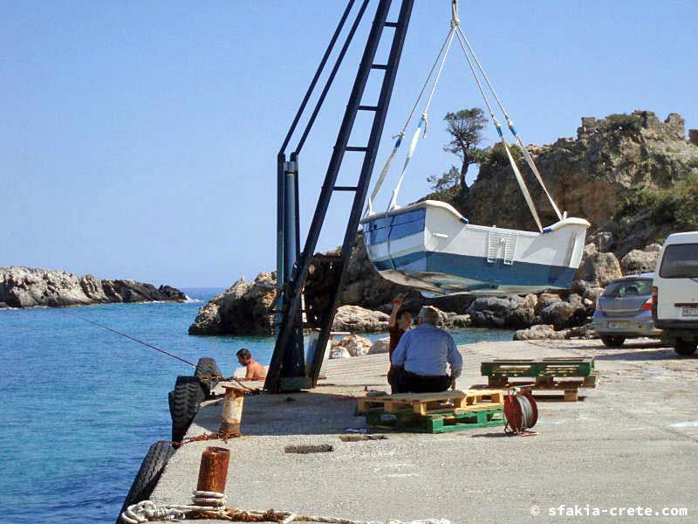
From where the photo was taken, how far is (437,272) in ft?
42.7

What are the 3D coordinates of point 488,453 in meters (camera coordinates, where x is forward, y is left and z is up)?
(9.59, -1.41, -1.94)

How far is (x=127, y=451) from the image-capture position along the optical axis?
20.1 meters

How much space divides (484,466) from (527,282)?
16.1ft

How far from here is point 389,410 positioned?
11391mm

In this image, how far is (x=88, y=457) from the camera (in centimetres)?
1984

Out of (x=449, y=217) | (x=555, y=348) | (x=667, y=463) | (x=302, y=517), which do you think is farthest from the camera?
(x=555, y=348)

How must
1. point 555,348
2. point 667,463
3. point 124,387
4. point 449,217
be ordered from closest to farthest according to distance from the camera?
point 667,463 → point 449,217 → point 555,348 → point 124,387

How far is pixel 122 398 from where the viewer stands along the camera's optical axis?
31203mm

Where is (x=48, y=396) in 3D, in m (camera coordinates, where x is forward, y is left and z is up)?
(32.84, 10.43, -4.68)

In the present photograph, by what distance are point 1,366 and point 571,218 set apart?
133ft

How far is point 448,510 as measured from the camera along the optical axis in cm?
723

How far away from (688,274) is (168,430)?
12.6m

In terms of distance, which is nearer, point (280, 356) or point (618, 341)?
point (280, 356)

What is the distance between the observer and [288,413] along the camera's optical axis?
1344 cm

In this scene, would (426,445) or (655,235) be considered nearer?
(426,445)

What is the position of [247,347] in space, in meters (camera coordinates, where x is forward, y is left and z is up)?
(58.44, 6.27, -5.25)

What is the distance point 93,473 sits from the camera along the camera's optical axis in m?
17.9

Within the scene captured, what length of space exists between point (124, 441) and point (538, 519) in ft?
53.4

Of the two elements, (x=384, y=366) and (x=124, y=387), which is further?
(x=124, y=387)

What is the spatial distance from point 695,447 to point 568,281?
4.40 m

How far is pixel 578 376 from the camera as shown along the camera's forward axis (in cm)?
1492

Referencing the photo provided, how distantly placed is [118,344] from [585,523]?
62891 millimetres
